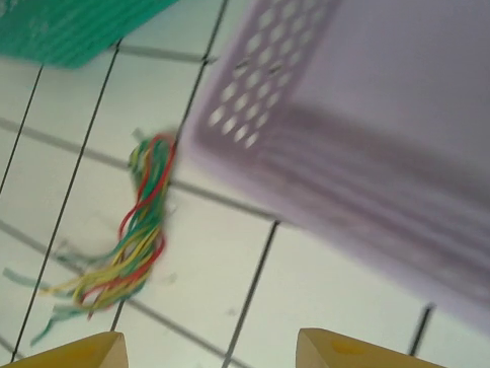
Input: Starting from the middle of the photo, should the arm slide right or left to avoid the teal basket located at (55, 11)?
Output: right
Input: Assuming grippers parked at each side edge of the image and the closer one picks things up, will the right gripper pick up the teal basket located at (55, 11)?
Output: no
